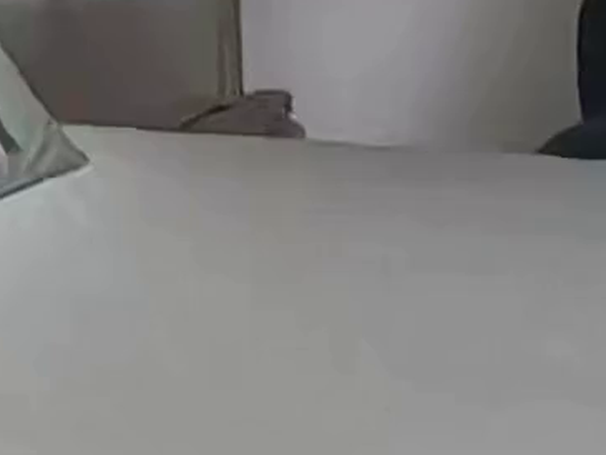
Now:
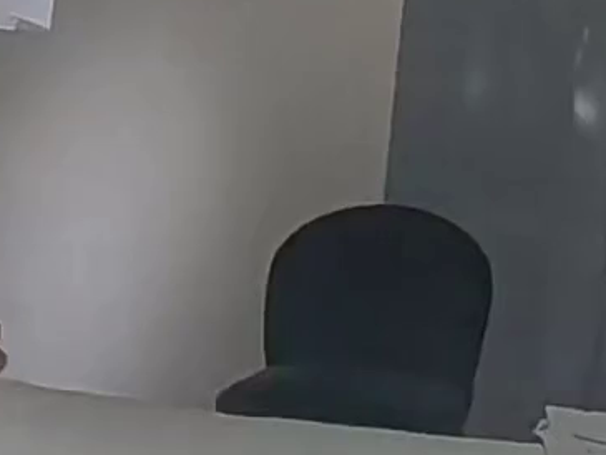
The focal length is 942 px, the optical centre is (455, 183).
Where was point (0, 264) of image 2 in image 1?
[281, 37]
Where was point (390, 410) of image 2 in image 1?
out of view
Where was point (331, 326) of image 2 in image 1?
out of view
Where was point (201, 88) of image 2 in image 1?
out of view
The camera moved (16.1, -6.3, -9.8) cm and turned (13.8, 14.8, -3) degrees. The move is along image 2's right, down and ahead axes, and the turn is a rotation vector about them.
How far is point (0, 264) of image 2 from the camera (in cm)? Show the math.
In image 1: (281, 37)
Lens distortion: too large to triangulate
Estimated depth ≈ 276.5 cm
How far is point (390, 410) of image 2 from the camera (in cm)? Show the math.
In image 1: out of view, so can't triangulate
Estimated depth ≈ 176.9 cm
